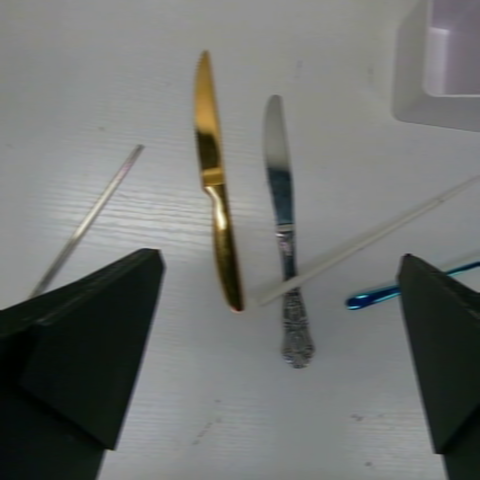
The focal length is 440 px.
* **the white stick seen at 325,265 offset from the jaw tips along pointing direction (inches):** 4.8
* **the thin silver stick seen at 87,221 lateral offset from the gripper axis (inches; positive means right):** -6.3
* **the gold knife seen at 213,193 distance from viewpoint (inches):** 14.3
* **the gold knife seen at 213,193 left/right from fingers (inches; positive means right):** -2.5
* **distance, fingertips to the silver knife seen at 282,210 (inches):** 8.9
